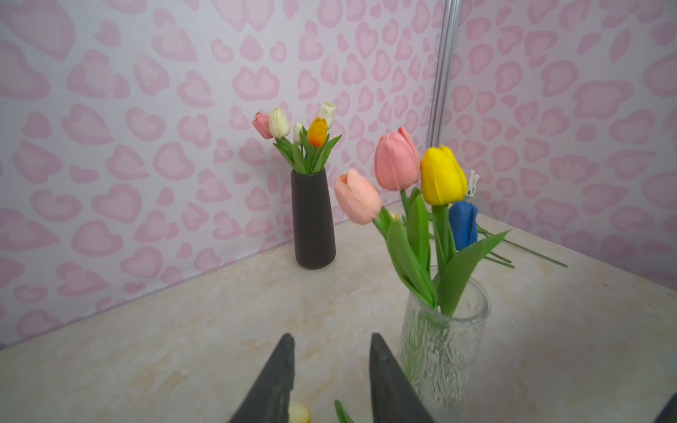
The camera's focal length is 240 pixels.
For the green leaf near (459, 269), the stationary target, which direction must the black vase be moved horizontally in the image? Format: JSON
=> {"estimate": "right"}
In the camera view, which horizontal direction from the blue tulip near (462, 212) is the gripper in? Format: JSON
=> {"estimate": "left"}
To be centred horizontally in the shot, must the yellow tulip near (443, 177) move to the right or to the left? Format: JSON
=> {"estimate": "left"}
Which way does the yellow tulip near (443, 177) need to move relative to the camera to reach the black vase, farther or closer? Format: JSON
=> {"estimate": "farther"}
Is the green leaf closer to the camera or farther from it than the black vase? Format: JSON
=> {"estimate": "closer"}
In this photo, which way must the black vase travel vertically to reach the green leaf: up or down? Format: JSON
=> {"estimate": "down"}
